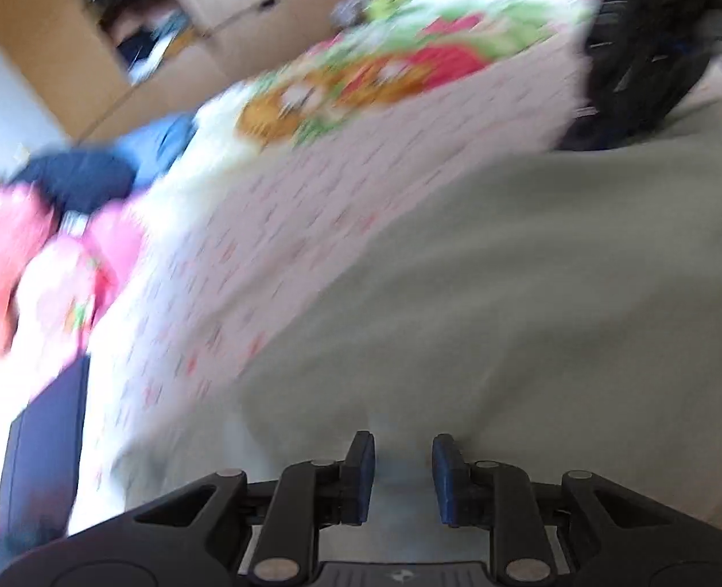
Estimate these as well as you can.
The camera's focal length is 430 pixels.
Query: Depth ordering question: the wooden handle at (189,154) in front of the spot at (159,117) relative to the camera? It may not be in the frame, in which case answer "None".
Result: None
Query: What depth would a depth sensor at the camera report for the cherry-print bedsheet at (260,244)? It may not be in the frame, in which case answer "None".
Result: roughly 340 millimetres
